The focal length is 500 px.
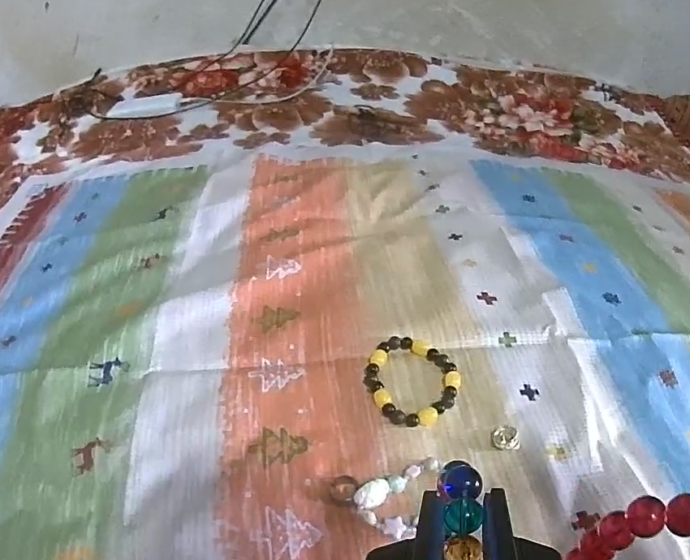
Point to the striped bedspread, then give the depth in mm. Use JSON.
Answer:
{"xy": [48, 420], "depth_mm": 333}

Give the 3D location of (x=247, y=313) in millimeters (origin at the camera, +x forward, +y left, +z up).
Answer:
(437, 87, -27)

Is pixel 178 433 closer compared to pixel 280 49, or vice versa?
pixel 178 433

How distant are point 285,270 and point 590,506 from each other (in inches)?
13.49

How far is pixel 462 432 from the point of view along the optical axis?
1.087ft

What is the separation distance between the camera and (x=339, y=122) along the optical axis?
0.825 m

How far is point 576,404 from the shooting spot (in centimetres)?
34.8

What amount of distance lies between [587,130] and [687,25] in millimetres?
513

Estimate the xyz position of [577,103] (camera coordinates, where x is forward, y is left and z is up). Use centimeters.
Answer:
(94.9, -46.8, 40.4)

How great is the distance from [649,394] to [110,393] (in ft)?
1.457

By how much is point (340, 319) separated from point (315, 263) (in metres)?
0.091

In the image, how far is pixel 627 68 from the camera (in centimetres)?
102.5

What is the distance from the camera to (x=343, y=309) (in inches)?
17.35

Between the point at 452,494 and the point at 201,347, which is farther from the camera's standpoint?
the point at 201,347

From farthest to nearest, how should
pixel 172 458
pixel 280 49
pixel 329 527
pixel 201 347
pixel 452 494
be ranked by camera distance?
pixel 280 49 → pixel 201 347 → pixel 172 458 → pixel 329 527 → pixel 452 494

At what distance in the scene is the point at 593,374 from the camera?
375 mm

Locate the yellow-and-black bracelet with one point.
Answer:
(413, 379)

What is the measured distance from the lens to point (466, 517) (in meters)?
0.107

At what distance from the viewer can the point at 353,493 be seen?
293 millimetres
